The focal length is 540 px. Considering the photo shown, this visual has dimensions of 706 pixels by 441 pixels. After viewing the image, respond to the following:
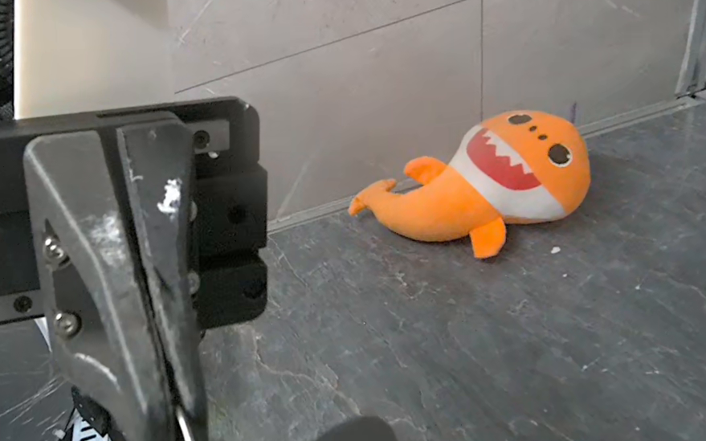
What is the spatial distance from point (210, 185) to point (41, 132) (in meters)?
0.06

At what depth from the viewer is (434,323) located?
1.900 ft

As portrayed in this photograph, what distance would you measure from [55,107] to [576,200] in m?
0.57

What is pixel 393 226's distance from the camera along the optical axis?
66.2 centimetres

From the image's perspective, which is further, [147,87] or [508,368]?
[508,368]

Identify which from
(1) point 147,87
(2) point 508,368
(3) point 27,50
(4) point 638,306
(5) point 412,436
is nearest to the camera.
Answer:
(3) point 27,50

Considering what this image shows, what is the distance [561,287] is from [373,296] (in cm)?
16.9

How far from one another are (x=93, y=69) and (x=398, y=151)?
67.8cm

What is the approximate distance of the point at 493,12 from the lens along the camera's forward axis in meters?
0.74

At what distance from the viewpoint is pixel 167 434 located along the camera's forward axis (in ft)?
0.29

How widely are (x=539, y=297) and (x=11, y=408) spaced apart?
54.3 centimetres

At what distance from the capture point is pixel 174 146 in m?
0.13

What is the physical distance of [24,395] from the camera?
0.53 m

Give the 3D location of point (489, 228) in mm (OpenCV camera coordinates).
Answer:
(127, 5, 629)

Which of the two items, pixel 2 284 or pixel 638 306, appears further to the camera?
pixel 638 306

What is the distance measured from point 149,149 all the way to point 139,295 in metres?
0.04

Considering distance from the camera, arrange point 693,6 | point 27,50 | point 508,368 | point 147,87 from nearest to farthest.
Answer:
point 27,50 < point 147,87 < point 508,368 < point 693,6

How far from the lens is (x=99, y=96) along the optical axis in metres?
0.15

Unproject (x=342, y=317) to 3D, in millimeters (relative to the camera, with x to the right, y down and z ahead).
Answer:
(-18, 93, 590)

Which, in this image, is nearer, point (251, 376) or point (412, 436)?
point (412, 436)

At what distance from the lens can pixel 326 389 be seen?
0.53 metres

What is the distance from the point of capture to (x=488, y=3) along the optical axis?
73.7cm

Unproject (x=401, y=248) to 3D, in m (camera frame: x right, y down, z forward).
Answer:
(0.044, 0.028, 0.660)
